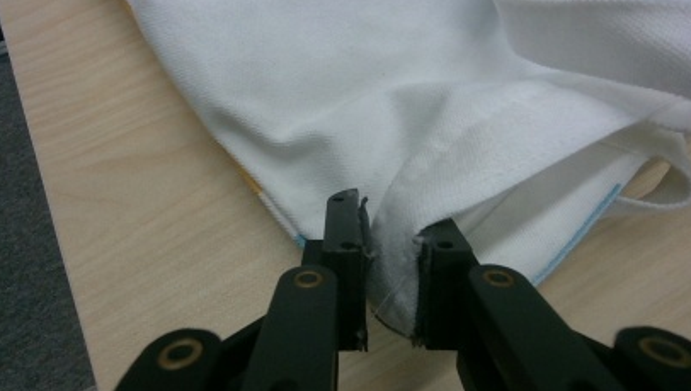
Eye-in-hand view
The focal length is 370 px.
The point at (208,233) sits 0.145 m from the camera.
The estimated depth of the point at (465,175) from the camera is 0.093 m.
The extra depth of the point at (332,73) over the point at (215,296) is 0.026 m.
Measured from the camera, the closer of the point at (133,303) and the point at (167,114) is the point at (133,303).
The camera is separated from the point at (142,317) by 0.134 m.
